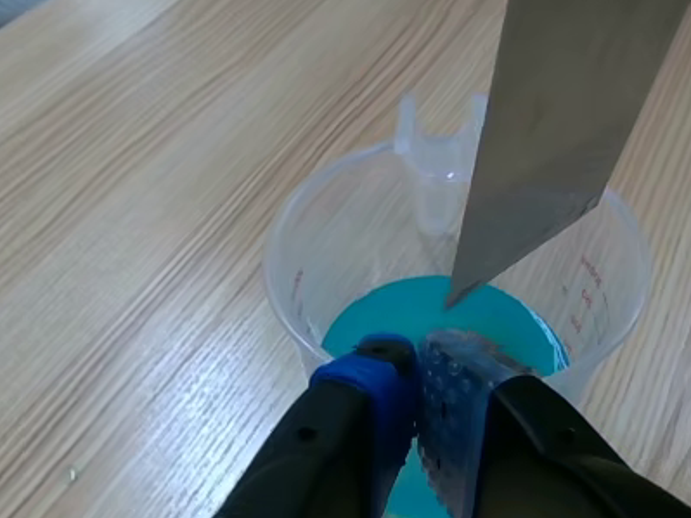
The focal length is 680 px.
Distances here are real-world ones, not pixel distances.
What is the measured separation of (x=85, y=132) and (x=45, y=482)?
18.5 cm

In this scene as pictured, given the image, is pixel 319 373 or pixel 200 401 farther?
pixel 200 401

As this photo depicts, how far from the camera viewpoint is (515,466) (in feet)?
0.299

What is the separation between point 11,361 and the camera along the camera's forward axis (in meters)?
0.257

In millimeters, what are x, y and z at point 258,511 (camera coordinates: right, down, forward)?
(-10, 28, 73)

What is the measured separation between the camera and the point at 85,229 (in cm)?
30.1

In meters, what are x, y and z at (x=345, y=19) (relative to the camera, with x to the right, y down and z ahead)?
(0.000, -0.137, 0.408)

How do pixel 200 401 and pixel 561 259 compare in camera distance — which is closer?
pixel 561 259

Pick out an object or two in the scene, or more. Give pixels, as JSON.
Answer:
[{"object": "beaker", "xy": [309, 245]}, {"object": "plate", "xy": [582, 78]}]

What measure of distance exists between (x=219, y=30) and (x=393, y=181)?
0.236 m

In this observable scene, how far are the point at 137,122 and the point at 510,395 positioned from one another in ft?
0.975

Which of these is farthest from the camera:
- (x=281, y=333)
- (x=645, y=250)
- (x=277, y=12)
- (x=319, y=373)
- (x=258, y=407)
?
(x=277, y=12)

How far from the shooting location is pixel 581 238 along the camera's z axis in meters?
0.188

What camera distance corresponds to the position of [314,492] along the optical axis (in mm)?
77

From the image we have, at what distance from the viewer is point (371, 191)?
0.208 m

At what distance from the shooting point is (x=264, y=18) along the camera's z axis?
0.411 m

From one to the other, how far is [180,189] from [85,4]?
0.178 meters

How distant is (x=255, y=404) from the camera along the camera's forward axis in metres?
0.241
